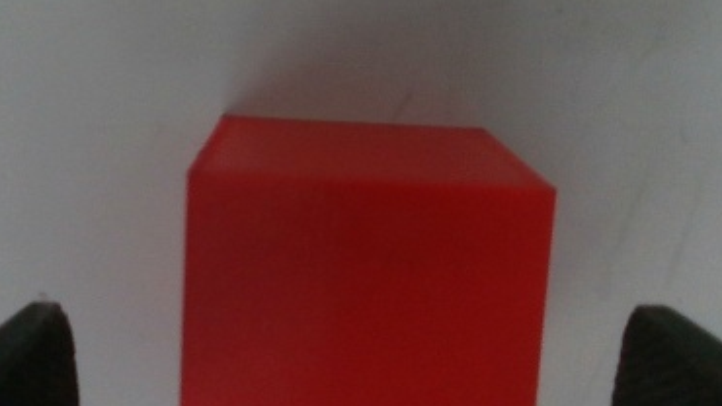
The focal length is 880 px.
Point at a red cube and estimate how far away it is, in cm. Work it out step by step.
Position in the image: (365, 311)
Edge pixels: (185, 304), (544, 315)
Size in pixels = √((544 − 185)² + (315 − 304)²) = 359 px
Actual size ≈ 5.0 cm
Depth = focal length × actual size ÷ size in pixels = 880 × 5.0 ÷ 359 = 12.3 cm
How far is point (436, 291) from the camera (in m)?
0.120
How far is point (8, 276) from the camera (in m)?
0.169
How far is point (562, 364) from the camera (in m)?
0.174
